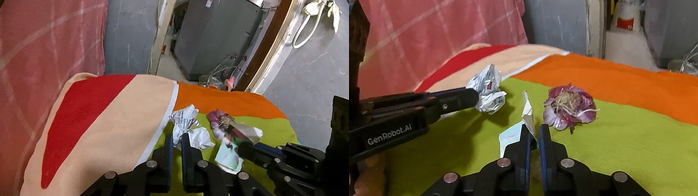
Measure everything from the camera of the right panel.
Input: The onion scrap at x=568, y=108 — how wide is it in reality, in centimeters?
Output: 5.1
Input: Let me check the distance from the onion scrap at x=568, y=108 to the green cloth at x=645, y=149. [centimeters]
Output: 7.8
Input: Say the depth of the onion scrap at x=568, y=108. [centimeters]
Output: 14.8
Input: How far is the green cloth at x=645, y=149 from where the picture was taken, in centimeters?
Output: 11.1
